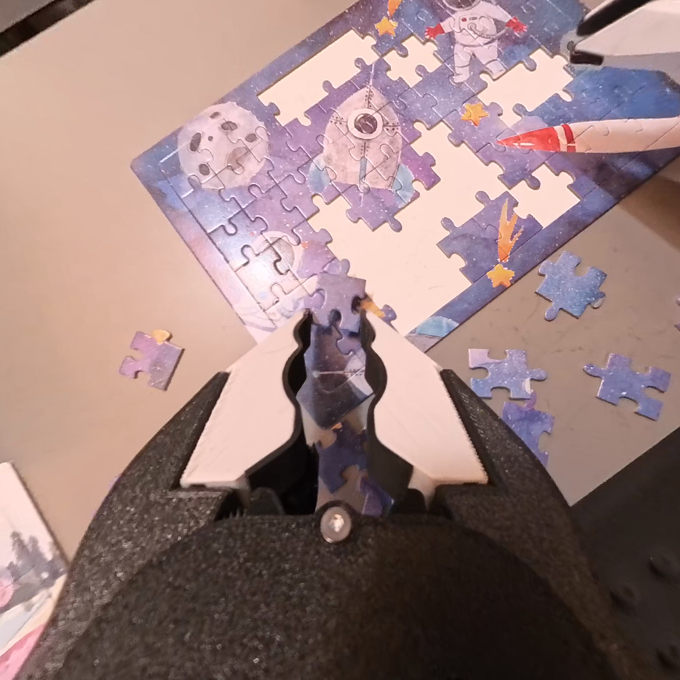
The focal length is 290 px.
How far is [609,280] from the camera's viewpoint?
164 mm

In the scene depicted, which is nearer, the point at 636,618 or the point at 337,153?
the point at 636,618

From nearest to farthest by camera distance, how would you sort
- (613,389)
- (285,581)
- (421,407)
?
(285,581) < (421,407) < (613,389)

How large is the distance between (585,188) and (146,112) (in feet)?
0.945

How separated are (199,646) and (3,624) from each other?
22.9 cm

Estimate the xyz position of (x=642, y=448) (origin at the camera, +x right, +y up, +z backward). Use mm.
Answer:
(160, -57, -150)

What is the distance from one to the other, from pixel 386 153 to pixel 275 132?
0.075m

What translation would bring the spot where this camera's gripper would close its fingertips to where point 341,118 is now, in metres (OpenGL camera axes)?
(0.001, 0.131, -0.034)

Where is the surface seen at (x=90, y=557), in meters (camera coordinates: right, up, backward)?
(-0.044, -0.038, -0.051)

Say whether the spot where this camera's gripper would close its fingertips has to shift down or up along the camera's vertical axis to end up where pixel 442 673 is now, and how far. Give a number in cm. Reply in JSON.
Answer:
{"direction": "down", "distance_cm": 5.8}

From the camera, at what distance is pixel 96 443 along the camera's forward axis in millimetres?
167

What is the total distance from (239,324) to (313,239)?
6.9 cm

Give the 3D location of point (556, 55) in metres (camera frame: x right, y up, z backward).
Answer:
(0.140, 0.184, -0.184)

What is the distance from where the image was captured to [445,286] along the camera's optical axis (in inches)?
6.67

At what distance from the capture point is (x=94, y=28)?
20.7 cm

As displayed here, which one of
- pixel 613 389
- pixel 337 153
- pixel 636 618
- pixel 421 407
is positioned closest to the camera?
pixel 421 407

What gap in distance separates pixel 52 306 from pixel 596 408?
0.327m

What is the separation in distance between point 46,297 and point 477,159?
0.286 meters

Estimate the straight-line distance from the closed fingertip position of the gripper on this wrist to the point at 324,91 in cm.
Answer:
15.7

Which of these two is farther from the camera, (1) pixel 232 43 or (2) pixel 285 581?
(1) pixel 232 43

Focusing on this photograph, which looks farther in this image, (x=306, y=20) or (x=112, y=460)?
(x=306, y=20)

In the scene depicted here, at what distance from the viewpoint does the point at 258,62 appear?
7.71 inches

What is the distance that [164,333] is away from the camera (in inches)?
6.83

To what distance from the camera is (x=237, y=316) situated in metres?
0.173

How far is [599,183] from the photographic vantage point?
6.74 inches

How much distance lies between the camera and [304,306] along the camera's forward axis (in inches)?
6.73

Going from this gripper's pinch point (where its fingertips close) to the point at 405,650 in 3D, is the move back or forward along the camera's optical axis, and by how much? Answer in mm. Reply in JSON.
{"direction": "back", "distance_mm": 114}
